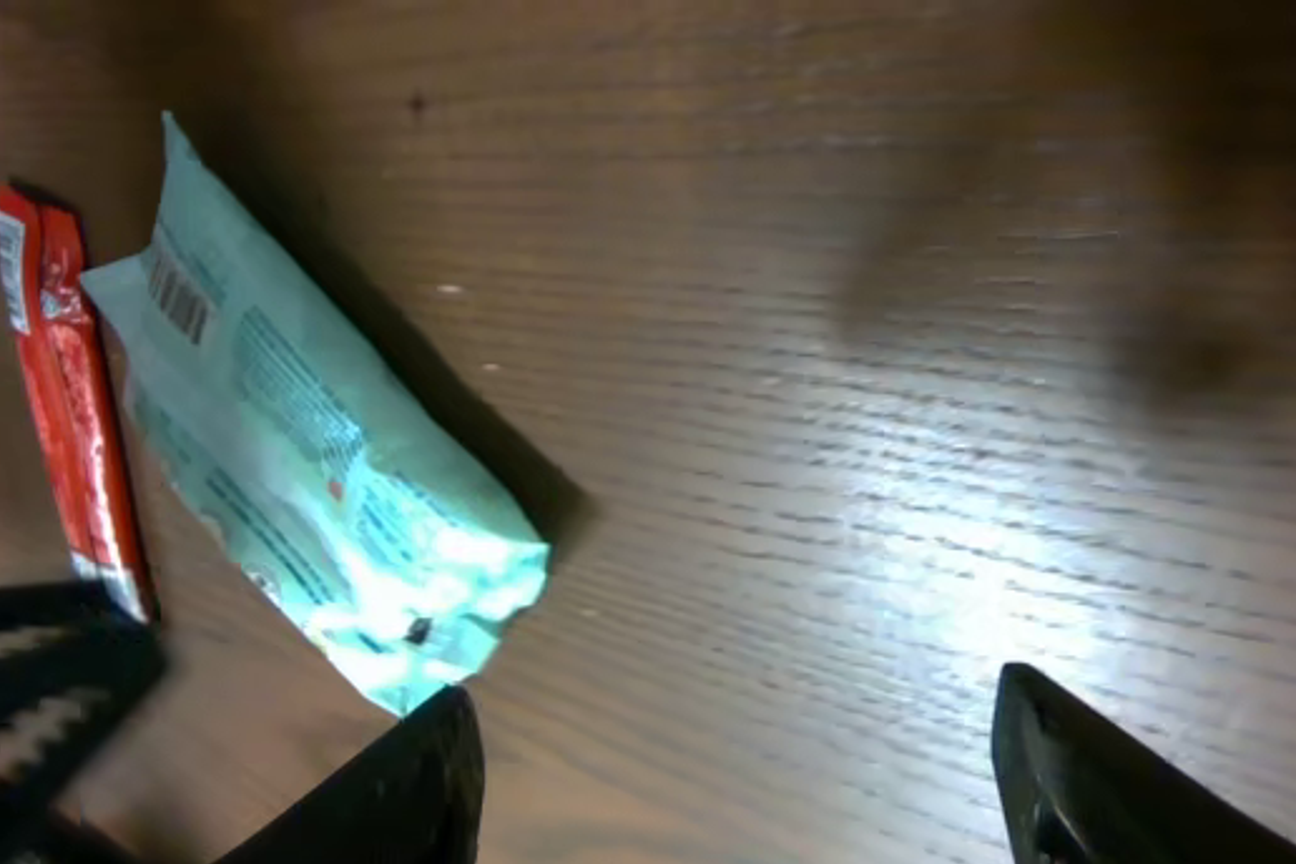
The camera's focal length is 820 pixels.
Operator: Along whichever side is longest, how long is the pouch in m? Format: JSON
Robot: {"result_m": 0.125}
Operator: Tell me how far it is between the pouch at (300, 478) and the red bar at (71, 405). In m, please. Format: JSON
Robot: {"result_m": 0.126}
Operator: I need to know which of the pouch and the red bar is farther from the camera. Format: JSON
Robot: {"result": "red bar"}
